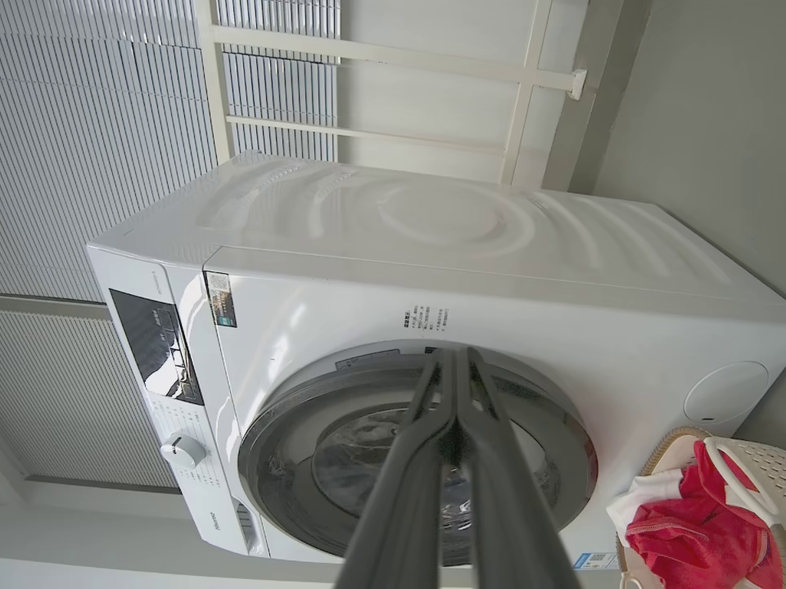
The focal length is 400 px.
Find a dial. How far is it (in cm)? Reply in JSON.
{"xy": [182, 449], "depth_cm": 53.0}
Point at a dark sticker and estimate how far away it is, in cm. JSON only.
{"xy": [221, 299], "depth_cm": 41.2}
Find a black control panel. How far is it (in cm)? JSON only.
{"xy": [157, 343], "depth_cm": 44.6}
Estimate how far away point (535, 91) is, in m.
1.157
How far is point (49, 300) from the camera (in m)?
1.501
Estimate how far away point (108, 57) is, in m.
1.101
